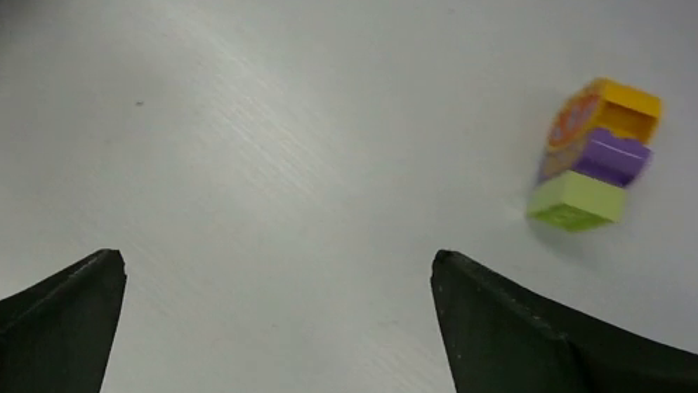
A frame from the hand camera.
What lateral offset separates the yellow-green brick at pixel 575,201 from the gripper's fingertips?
6.3 in right
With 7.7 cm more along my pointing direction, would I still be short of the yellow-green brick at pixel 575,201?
yep
